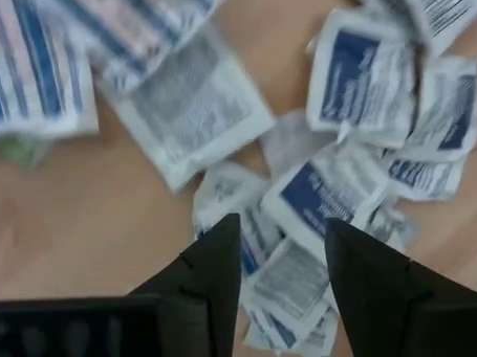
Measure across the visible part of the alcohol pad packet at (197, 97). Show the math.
True span ~ 5.0 cm
Edges: (135, 140), (242, 68)
Span in the image = sqrt((242 - 135)**2 + (140 - 68)**2) = 129 px
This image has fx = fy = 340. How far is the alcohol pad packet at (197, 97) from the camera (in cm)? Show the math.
Distance from the camera = focal length * true span / span in the image = 340 * 5.0 / 129 = 13.2 cm
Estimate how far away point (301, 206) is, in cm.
14.3
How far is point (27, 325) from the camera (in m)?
0.04
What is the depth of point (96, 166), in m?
0.13
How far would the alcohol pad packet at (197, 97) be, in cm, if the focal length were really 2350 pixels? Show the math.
Distance from the camera = focal length * true span / span in the image = 2350 * 5.0 / 129 = 91.1 cm
